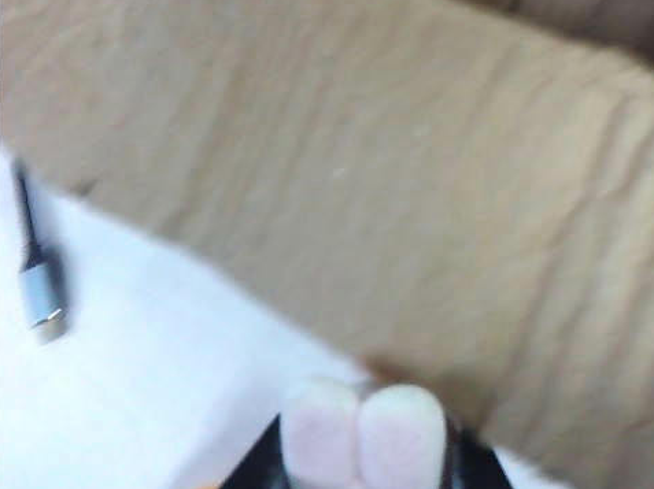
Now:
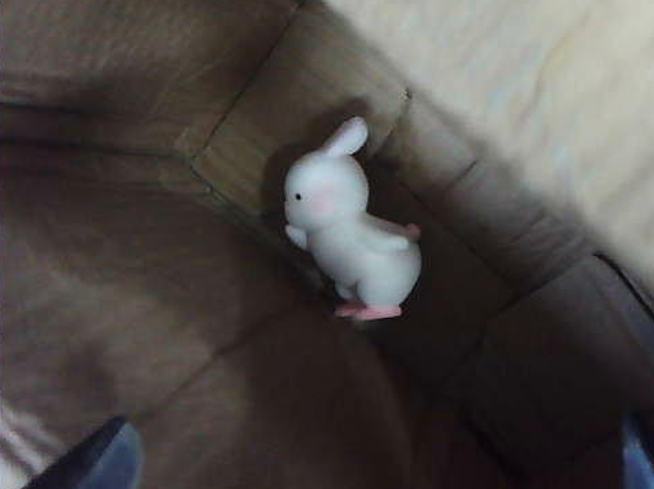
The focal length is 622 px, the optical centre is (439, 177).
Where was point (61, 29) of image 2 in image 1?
out of view
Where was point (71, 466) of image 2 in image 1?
on the gripper
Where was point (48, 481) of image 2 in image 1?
on the gripper
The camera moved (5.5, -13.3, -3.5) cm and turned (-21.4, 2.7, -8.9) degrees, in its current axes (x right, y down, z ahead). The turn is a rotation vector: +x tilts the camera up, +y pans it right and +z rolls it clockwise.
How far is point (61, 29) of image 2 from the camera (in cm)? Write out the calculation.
In image 1: out of view, so can't triangulate
Depth by eye: about 15.4 cm
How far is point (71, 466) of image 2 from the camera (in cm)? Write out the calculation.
In image 1: it moves with the camera, so can't triangulate
Depth by eye: about 8.0 cm
